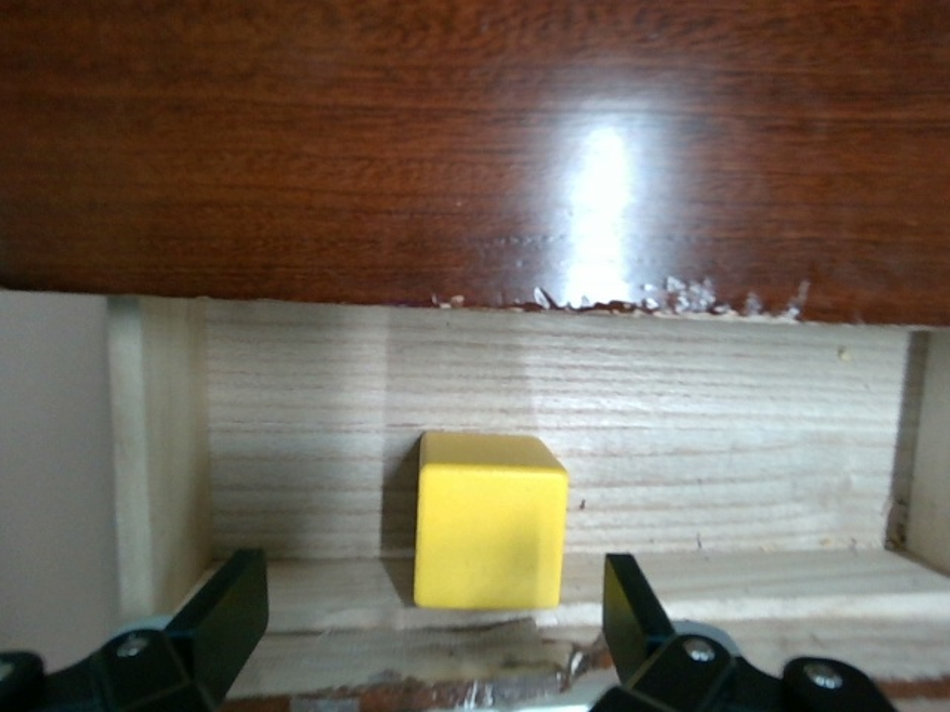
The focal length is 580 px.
> camera view, up or down, to get the fingers pointed at the yellow block @ [493, 490]
Up
> How far should the end effector advance along its axis to be level with the yellow block @ [493, 490]?
2.3 cm
> If the gripper were to line up with the yellow block @ [493, 490], would it shift left or right?
Right
